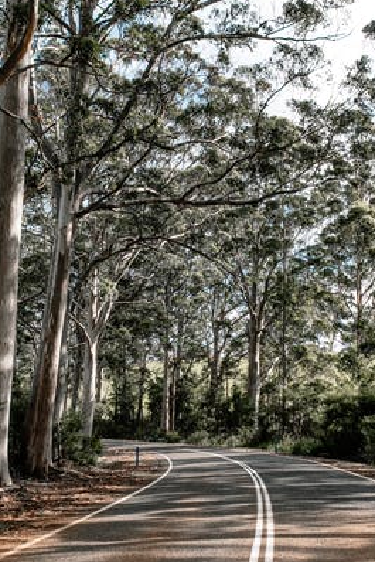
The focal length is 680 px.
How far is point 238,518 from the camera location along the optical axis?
10.3 meters

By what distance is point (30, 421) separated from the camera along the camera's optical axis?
52.0ft

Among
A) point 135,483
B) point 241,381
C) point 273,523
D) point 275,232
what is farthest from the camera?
point 241,381

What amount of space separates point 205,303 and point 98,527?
37.7 metres

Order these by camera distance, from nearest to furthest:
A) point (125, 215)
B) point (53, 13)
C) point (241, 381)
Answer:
point (53, 13), point (125, 215), point (241, 381)

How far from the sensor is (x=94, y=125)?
58.0 ft

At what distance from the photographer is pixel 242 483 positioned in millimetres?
15748

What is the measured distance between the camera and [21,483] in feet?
45.1

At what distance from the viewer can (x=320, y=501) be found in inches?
495

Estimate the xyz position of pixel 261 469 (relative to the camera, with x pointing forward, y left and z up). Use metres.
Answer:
(20.21, -2.19, -5.63)

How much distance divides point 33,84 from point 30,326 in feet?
65.2

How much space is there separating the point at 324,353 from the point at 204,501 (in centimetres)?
3089

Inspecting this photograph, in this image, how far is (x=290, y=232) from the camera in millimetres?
37453

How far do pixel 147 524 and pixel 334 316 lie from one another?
34605 millimetres

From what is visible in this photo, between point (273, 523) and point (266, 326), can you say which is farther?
point (266, 326)

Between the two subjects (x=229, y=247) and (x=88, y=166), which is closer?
(x=88, y=166)

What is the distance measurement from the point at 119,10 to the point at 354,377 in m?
23.4

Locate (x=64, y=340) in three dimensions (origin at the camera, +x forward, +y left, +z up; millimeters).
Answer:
(23492, 4317, -2087)

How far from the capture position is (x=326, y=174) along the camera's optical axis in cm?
1945

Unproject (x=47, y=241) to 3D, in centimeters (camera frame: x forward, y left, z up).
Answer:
(2956, 616, 173)

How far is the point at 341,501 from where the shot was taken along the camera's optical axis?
1268cm

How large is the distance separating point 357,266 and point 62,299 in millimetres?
25622

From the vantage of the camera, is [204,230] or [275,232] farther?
[275,232]
